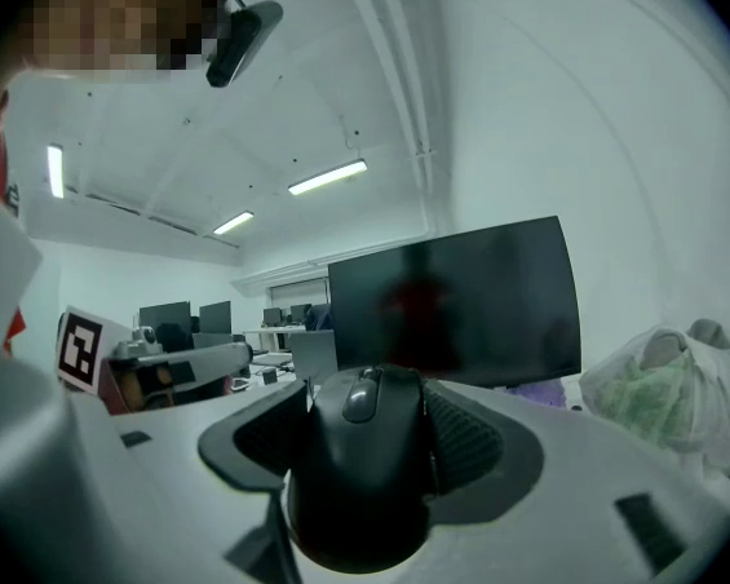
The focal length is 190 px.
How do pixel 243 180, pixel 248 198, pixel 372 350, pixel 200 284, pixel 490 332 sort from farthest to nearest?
pixel 200 284 → pixel 248 198 → pixel 243 180 → pixel 372 350 → pixel 490 332

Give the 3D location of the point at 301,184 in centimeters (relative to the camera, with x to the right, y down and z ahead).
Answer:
(-92.0, -156.5, 251.7)

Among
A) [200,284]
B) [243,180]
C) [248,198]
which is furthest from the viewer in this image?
[200,284]

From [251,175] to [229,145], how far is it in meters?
0.73

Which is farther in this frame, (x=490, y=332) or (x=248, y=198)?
(x=248, y=198)

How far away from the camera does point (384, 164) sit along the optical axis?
286.7 centimetres

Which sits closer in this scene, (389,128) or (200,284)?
(389,128)

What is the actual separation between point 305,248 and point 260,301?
2229 millimetres

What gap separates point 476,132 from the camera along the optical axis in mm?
1055

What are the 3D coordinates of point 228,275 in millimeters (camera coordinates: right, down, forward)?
(-3795, -430, 4712)

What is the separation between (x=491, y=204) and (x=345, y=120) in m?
2.20

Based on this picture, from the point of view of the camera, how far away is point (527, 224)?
1.150 ft

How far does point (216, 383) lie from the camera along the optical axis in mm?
156

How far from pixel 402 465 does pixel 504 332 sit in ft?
1.36

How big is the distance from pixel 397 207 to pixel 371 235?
0.75 meters

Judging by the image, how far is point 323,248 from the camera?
4068 millimetres

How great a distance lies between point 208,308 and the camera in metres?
1.34

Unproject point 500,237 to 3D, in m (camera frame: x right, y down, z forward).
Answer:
(0.307, -0.123, 0.378)

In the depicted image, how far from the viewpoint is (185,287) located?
363.8 centimetres

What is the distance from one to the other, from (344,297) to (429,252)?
25.7cm

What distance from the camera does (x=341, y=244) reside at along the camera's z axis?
3927 millimetres

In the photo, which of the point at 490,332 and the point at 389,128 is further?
the point at 389,128

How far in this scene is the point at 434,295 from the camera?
1.439 feet
